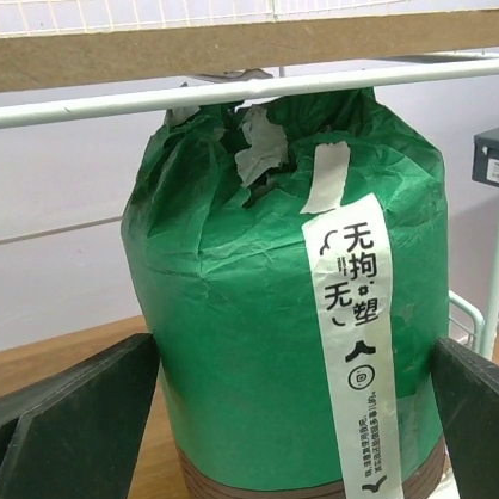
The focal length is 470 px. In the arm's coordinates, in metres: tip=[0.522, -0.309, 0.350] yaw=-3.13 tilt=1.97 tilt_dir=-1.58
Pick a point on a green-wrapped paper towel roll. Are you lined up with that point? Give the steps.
Green-wrapped paper towel roll: pixel (217, 253)
Where the gripper would land if it went straight down: (292, 351)
Error right in the image ~ -0.011 m
Error up in the image ~ -0.030 m (measured parallel to the ground, though from here the point appears above the landing spot)
Image right, in the arm's axes = (cos(yaw), sin(yaw)) = (cos(-3.13), sin(-3.13)) = (-1.000, -0.012)
Image up, in the arm's axes = (-sin(yaw), cos(yaw)) = (0.012, -1.000)
Move = error right * image right + error up * image up = -0.011 * (-1.000, -0.012) + (-0.030) * (0.012, -1.000) = (0.011, 0.030) m
Target = tip + move = (0.522, -0.309) + (0.011, 0.030) = (0.533, -0.279) m
Distance to move = sqrt(0.011**2 + 0.030**2) = 0.032 m
Lined up (within 0.02 m)? 0.032 >= 0.02, so no
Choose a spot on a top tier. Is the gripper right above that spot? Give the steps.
Top tier: pixel (29, 44)
Where the gripper would land if it went straight down: (292, 351)
Error right in the image ~ -0.037 m
Error up in the image ~ -0.035 m (measured parallel to the ground, though from here the point appears above the landing spot)
Image right, in the arm's axes = (cos(yaw), sin(yaw)) = (cos(-3.13), sin(-3.13)) = (-1.000, -0.012)
Image up, in the arm's axes = (-sin(yaw), cos(yaw)) = (0.012, -1.000)
Move = error right * image right + error up * image up = -0.037 * (-1.000, -0.012) + (-0.035) * (0.012, -1.000) = (0.037, 0.035) m
Target = tip + move = (0.522, -0.309) + (0.037, 0.035) = (0.559, -0.274) m
Distance to move = sqrt(0.037**2 + 0.035**2) = 0.051 m
Lined up (within 0.02 m)? 0.051 >= 0.02, so no
